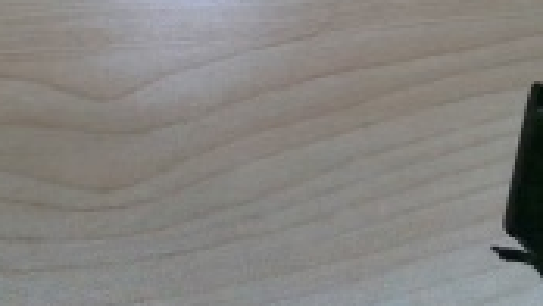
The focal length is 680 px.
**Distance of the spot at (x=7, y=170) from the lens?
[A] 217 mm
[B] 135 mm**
B

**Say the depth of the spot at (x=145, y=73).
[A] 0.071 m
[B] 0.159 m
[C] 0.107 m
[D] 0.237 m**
B

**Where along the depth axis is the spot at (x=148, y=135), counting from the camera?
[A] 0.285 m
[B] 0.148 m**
B

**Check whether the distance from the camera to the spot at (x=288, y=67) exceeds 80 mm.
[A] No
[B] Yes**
B

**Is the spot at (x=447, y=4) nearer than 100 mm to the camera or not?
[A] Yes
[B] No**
B

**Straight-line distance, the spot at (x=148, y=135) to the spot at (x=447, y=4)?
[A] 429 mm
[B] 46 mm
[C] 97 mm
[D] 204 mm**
C

